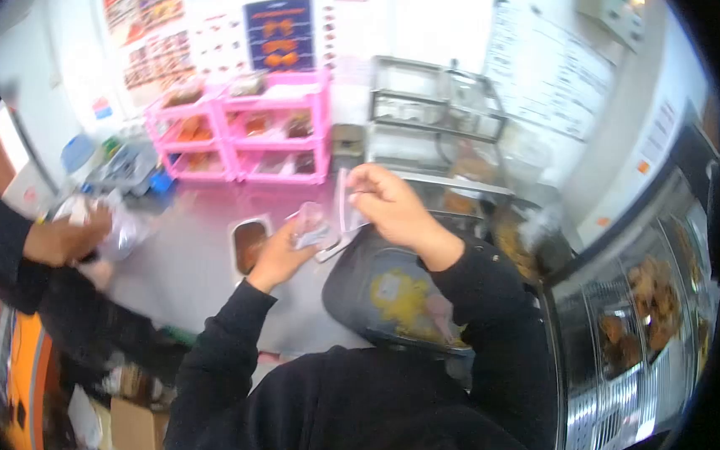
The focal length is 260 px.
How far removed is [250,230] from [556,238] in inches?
36.45

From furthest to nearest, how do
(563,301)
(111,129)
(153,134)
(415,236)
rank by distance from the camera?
(111,129) > (153,134) > (563,301) > (415,236)

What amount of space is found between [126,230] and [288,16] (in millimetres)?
780

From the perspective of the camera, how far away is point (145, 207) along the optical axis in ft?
2.587

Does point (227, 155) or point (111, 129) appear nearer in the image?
point (227, 155)

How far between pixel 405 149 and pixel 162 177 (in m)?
0.930

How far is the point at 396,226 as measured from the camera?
0.263 meters

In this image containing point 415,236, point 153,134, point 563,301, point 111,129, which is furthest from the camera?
point 111,129

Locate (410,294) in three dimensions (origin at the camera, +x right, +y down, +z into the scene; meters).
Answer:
(0.111, 0.151, 0.539)

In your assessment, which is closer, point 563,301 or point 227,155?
point 563,301

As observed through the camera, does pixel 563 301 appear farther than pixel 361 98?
No

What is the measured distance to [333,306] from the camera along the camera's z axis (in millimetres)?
572

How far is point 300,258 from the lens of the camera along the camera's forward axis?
0.376 meters

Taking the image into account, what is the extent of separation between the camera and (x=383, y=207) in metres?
0.258

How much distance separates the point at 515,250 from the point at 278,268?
67.1 centimetres

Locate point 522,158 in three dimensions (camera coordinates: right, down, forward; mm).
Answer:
(480, -188, 625)

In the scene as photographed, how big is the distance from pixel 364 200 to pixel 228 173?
0.686 metres

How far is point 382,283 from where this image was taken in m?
0.554

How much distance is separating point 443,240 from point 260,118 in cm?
74.9

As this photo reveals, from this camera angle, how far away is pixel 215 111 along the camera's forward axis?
59.8cm

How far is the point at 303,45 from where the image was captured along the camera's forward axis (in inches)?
24.31

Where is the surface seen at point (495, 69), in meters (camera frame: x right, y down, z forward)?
(0.441, -0.481, 0.623)

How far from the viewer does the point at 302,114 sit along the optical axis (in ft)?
2.466
